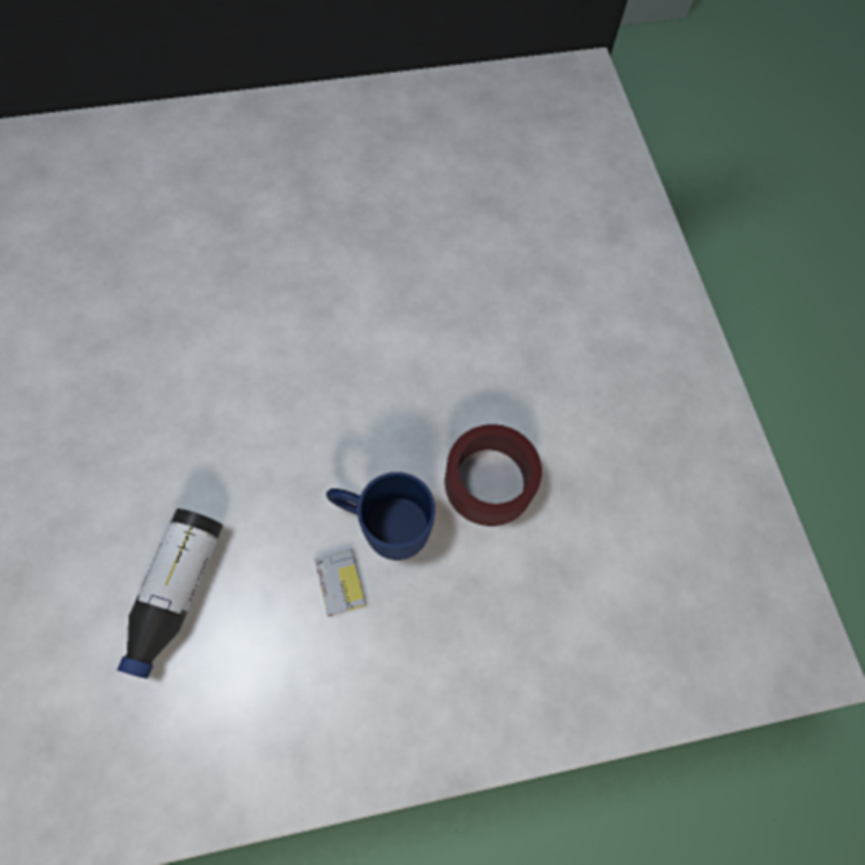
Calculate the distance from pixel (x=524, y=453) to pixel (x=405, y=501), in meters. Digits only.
0.139
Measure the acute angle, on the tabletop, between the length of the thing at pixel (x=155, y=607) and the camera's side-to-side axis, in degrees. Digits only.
74
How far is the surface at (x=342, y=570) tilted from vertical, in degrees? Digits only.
90
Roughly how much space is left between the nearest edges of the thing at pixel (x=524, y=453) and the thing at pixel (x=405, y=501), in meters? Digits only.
0.026
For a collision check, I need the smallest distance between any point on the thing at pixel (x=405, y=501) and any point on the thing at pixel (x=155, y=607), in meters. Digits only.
0.112
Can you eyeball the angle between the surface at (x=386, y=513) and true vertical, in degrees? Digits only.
89
